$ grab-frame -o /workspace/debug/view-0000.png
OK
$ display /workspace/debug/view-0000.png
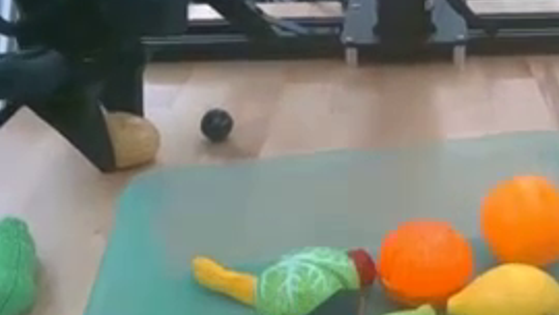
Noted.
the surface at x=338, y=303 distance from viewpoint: 9.6cm.
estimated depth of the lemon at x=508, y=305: 30.3cm.
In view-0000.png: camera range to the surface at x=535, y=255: 35.0cm.
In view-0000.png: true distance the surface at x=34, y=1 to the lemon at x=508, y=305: 35.6cm.
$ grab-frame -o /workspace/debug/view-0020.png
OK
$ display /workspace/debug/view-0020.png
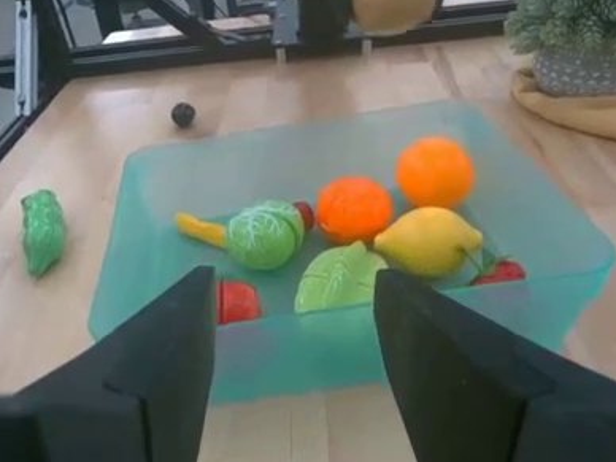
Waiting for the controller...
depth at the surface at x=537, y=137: 46.7cm.
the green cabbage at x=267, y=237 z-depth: 33.4cm.
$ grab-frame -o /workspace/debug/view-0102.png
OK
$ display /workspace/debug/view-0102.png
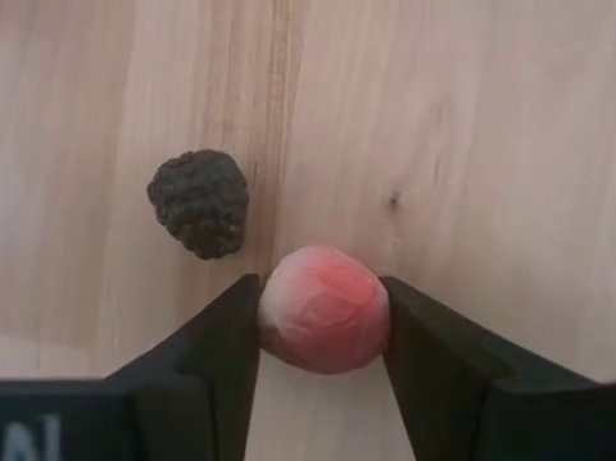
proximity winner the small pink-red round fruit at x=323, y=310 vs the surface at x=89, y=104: The small pink-red round fruit at x=323, y=310.
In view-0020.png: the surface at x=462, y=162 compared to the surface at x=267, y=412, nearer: The surface at x=267, y=412.
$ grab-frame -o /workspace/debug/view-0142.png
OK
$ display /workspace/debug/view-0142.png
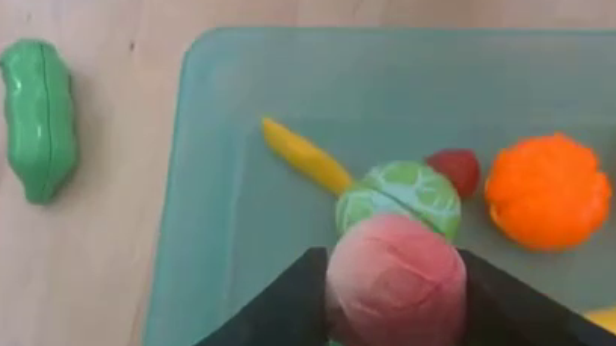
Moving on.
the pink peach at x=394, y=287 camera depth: 8.6cm.
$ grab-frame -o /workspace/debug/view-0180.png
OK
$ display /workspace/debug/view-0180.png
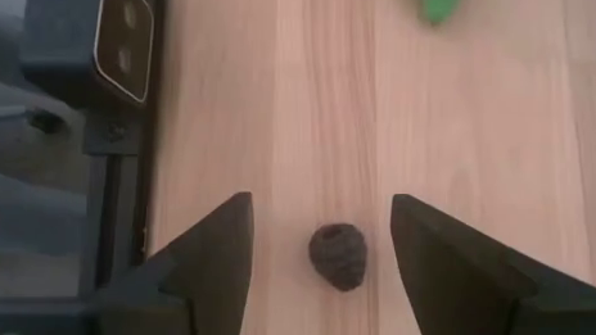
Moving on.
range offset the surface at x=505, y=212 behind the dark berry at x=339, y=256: 2.6cm.
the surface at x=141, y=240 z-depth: 17.6cm.
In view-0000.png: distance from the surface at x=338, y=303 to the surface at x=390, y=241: 27.2cm.
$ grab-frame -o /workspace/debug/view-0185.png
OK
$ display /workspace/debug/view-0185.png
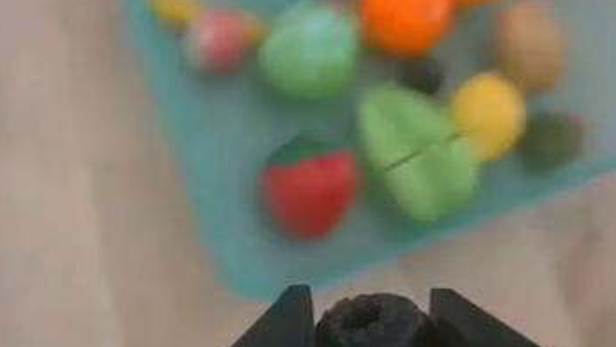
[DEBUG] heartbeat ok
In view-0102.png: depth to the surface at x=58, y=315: 11.0cm.
